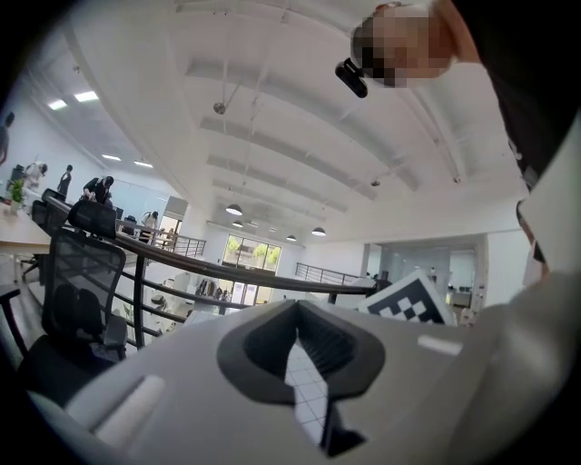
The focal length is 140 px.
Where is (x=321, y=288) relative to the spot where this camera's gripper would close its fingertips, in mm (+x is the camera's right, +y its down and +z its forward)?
(204, 361, 852)

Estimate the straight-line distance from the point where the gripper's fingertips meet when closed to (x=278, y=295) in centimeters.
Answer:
726.4

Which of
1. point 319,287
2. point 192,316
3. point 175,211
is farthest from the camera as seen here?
point 175,211

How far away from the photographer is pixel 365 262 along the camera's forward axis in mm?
4587

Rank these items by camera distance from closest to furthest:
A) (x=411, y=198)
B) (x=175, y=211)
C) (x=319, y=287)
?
(x=319, y=287), (x=411, y=198), (x=175, y=211)

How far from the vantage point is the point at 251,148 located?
3242 mm

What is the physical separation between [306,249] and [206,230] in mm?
5034

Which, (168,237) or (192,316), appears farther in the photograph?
(168,237)

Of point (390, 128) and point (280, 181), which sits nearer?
point (390, 128)

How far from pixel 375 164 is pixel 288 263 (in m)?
5.538

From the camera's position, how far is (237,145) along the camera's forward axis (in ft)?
10.394

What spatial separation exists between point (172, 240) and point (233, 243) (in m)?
2.856

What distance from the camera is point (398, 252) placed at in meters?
4.884

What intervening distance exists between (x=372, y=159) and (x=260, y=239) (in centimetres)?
559.4

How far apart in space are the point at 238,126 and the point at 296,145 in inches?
57.33

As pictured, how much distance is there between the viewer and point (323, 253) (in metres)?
6.030

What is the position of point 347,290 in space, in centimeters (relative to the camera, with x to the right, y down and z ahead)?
(44.1, 47.2, 102.9)

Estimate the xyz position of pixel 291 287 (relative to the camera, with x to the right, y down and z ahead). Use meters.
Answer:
(-0.010, 0.376, 0.897)

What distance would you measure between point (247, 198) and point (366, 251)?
539.2 centimetres

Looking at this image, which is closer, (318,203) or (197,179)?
(197,179)

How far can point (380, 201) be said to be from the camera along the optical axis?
432.8 cm

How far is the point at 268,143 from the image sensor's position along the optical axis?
296.8cm

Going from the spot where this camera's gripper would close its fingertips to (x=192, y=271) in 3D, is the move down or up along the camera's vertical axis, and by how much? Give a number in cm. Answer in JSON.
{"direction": "down", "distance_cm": 17.2}

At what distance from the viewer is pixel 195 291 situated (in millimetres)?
5391

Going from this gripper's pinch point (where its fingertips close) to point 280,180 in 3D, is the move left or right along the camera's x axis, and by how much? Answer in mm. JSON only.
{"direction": "left", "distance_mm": 468}

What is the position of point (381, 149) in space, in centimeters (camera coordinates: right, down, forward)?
(188.7, -178.1, 235.7)

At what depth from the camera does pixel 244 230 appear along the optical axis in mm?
6372
